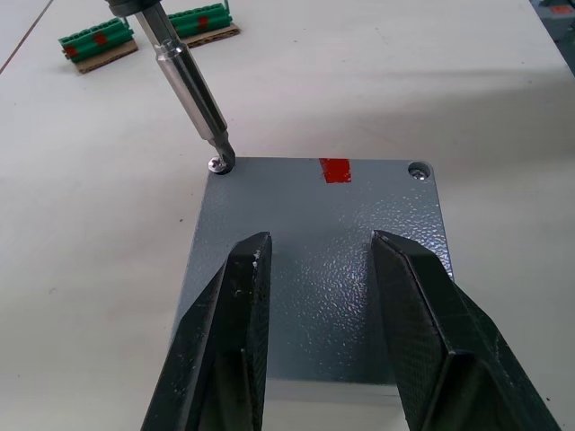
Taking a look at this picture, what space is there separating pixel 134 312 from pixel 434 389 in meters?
0.130

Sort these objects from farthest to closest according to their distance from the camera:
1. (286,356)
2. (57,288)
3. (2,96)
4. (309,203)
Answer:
(2,96) → (57,288) → (309,203) → (286,356)

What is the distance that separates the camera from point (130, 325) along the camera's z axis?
0.488 feet

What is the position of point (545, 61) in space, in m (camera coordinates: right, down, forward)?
(0.179, -0.107, 0.241)

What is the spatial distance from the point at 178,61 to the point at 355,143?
0.132m

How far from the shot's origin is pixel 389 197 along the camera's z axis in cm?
11.2

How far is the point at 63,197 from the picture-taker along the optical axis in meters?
0.187

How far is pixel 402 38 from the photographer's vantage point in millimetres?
260

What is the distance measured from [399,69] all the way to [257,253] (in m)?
0.211

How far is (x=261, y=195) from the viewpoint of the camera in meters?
0.117

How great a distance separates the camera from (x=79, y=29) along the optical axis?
0.908ft

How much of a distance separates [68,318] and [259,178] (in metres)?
0.108

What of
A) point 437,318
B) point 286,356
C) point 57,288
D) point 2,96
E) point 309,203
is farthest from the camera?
point 2,96

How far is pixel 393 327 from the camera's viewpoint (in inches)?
3.17

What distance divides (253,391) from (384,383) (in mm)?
37

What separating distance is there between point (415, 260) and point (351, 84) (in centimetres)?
18.5

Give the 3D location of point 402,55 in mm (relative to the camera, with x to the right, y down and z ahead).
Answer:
(82, -113, 248)

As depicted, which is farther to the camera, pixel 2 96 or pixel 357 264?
pixel 2 96

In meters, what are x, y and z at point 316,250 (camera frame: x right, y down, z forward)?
(0.008, 0.010, 0.104)

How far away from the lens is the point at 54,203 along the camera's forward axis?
0.186 meters

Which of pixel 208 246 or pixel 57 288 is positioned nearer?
pixel 208 246

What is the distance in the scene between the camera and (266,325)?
8.4 centimetres

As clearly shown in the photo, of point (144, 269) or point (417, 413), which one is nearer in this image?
point (417, 413)
